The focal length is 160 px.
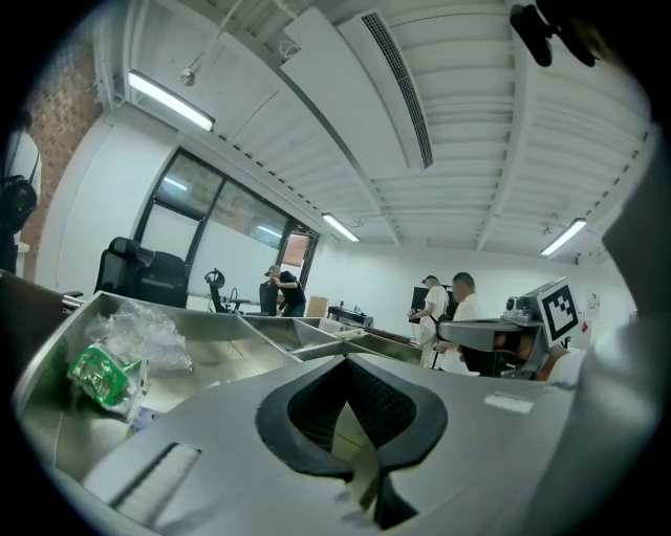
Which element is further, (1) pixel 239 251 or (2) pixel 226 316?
(1) pixel 239 251

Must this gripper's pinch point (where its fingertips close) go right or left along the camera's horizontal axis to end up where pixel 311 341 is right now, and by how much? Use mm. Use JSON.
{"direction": "left", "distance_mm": 87}

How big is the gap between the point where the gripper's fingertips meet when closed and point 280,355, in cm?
21.4

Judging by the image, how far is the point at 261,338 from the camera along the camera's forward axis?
0.292m

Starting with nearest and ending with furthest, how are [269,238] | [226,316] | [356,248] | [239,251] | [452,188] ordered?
1. [226,316]
2. [452,188]
3. [239,251]
4. [269,238]
5. [356,248]

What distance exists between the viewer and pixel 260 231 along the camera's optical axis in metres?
2.867

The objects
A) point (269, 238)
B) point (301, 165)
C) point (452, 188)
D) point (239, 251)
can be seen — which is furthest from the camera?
point (269, 238)

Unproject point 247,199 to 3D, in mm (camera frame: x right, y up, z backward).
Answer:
(-1634, 1271, -2550)

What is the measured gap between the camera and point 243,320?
345 millimetres

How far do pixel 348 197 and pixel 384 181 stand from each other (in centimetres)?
76.4

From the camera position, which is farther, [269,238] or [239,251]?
[269,238]

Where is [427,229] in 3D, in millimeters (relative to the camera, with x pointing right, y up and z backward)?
(1849, 794, -2946)

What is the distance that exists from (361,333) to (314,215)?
3279 millimetres

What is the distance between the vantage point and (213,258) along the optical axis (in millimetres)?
2214

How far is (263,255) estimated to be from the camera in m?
2.969

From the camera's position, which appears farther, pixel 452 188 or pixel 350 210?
pixel 350 210

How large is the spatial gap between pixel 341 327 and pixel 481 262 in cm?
370.2

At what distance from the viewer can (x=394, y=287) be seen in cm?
344.1

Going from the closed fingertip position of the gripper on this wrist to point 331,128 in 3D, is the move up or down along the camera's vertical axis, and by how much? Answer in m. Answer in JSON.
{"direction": "up", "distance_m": 1.491}

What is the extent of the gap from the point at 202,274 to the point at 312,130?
2599 millimetres

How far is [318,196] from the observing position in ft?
9.289

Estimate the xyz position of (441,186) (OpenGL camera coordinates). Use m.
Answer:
(1.400, 1.093, -1.752)

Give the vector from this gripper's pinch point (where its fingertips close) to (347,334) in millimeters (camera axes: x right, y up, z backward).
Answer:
(22, -139, -327)

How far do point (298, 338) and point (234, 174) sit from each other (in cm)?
291.7

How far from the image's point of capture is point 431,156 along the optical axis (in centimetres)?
118.3

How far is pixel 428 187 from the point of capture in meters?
1.871

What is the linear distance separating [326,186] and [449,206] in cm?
200.1
